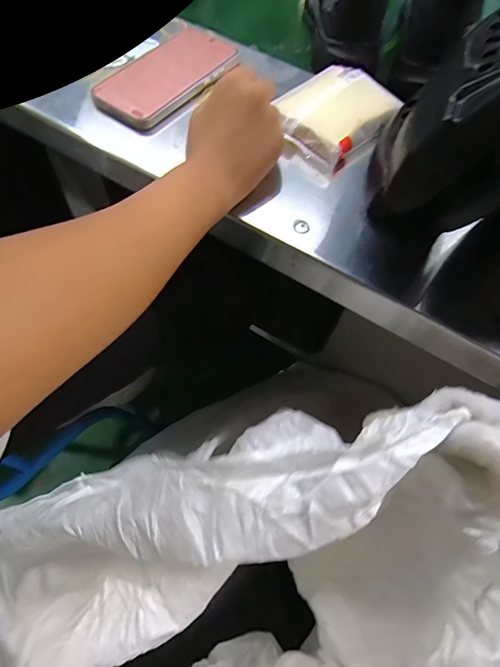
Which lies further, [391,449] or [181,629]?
[181,629]

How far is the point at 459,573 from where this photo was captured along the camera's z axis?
0.284 metres

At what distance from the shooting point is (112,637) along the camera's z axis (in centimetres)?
29.0

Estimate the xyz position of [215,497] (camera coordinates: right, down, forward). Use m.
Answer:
(-0.025, 0.118, 0.274)

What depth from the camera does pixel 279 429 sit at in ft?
1.266

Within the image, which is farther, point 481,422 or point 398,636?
point 398,636

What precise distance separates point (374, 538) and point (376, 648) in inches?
4.12

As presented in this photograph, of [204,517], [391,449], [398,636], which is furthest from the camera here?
[398,636]

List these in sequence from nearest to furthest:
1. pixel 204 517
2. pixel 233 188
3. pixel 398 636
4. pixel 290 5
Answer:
1. pixel 204 517
2. pixel 233 188
3. pixel 398 636
4. pixel 290 5

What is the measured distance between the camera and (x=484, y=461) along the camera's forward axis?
0.816 ft

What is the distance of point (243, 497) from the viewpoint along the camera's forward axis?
0.260 m

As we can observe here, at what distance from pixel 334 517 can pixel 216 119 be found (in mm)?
305

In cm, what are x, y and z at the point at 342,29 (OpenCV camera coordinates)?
(10.5, -34.5, 43.1)

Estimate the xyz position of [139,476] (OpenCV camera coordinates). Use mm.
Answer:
(-99, 127, 338)

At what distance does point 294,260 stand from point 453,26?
308 mm

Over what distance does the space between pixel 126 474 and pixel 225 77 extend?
1.151 ft

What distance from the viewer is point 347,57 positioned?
17.41 inches

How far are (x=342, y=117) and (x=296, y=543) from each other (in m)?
0.371

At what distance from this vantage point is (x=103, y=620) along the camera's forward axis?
0.298m

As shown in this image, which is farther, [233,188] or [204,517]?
[233,188]

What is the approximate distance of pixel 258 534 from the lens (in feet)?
0.838

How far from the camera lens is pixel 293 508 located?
0.823ft

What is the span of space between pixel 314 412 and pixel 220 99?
0.549 metres
